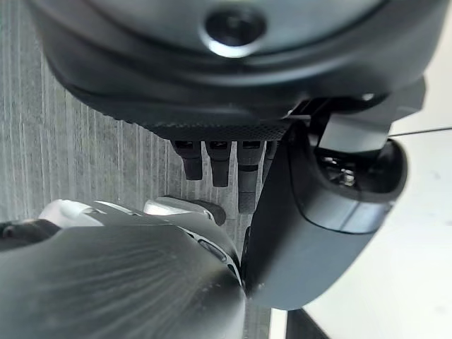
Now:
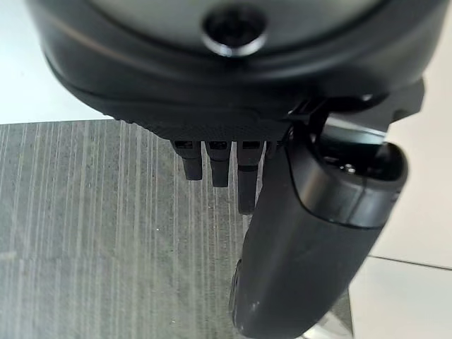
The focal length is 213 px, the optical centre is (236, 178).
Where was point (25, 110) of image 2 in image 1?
out of view
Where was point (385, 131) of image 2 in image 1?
on the gripper
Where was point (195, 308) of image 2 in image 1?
[140, 189]
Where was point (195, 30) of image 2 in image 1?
moved
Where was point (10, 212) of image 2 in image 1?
out of view
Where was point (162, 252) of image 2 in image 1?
[101, 133]
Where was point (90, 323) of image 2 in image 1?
[21, 202]
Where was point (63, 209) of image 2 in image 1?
out of view
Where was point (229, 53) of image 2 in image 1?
moved
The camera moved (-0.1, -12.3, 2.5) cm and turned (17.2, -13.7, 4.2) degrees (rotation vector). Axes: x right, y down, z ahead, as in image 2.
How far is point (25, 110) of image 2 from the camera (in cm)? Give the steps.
Match in image 1: out of view, so can't triangulate
Estimated depth ≈ 63.8 cm
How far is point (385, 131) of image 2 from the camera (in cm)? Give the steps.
Match in image 1: it moves with the camera, so can't triangulate
Estimated depth ≈ 5.7 cm
